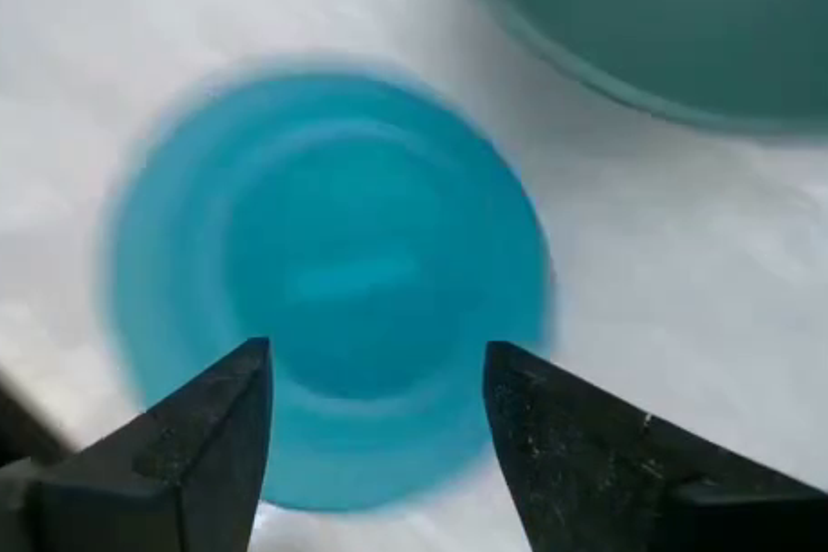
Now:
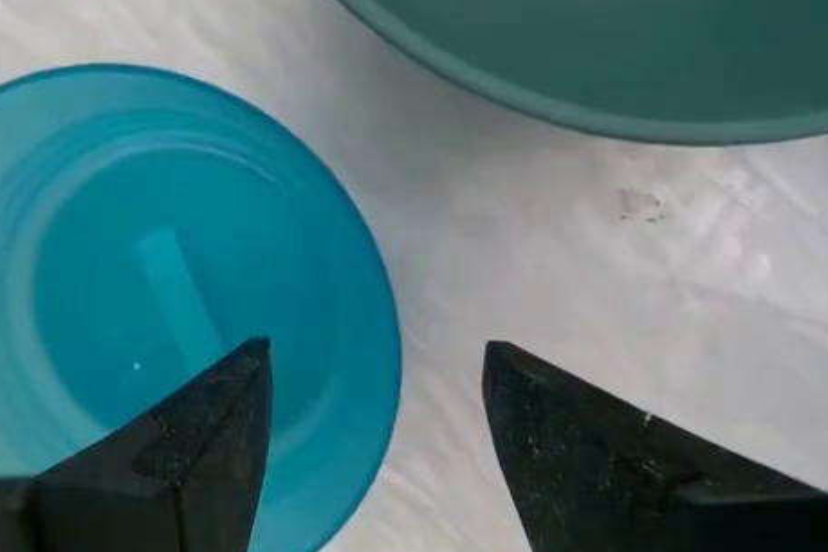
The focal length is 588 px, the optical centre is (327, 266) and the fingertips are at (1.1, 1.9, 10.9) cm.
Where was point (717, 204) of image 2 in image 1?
out of view
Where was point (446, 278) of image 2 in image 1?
[601, 271]
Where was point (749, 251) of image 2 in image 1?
out of view
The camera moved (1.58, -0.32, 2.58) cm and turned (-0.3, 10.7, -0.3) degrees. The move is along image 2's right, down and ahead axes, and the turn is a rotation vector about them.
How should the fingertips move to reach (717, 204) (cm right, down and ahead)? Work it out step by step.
Match in image 1: out of view, so can't triangulate
Estimated depth ≈ 15.8 cm
Right of the camera = (x − centre x) × depth ÷ focal length = (717 − 327) × 15.8 ÷ 588 = 10.5 cm
Down from the camera = (y − centre y) × depth ÷ focal length = (204 − 266) × 15.8 ÷ 588 = -1.7 cm
Offset = (right, down, depth) − fingertips = (10.5, -1.7, 15.8) − (1.1, 1.9, 10.9) = (9.4, -3.6, 4.9) cm
If I closed now, would that point be between the fingertips? no
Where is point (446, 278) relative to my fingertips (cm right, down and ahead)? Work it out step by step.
Match in image 1: (601, 271)
Lens distortion: small
Without the rotation = (601, 271) rotated by (0.3, -10.7, 0.3) degrees = (477, 269)
Disparity in x = 477 − 446 = 31 px
Pixels from centre = 477 − 327 = 150 px
Depth = (focal length × move right − pixels from centre × move ahead) ÷ disparity = (588 × 1.58 − 150 × 2.58) ÷ 31 = (929.04 − 387) ÷ 31 = 542.04 ÷ 31 = 17.5 cm
Right of the camera = (x − centre x) × depth ÷ focal length = (446 − 327) × 17.5 ÷ 588 = 3.5 cm
Down from the camera = (y − centre y) × depth ÷ focal length = (278 − 266) × 17.5 ÷ 588 = 0.4 cm
Offset = (right, down, depth) − fingertips = (3.5, 0.4, 17.5) − (1.1, 1.9, 10.9) = (2.4, -1.5, 6.6) cm
If I closed now, would that point be between the fingertips? no
